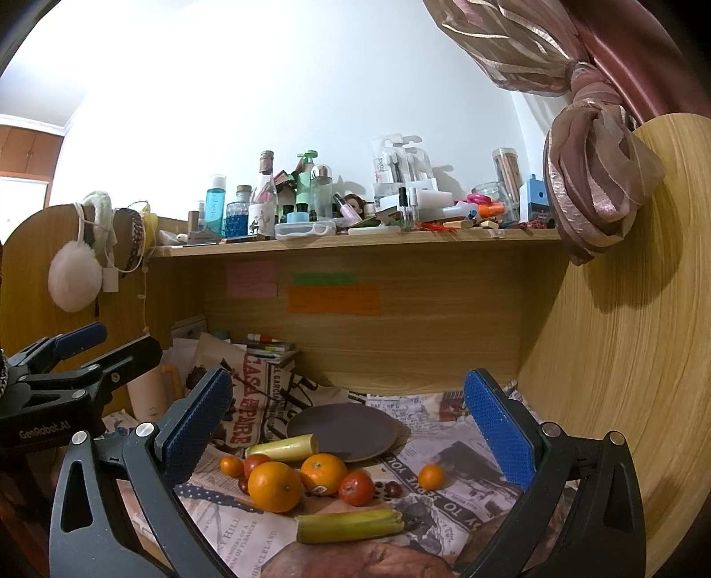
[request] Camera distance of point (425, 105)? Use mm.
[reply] 520
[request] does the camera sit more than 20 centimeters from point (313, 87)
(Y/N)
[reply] Y
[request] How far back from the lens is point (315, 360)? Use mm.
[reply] 623
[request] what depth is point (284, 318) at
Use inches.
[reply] 24.9
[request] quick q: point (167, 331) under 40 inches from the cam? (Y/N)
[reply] Y
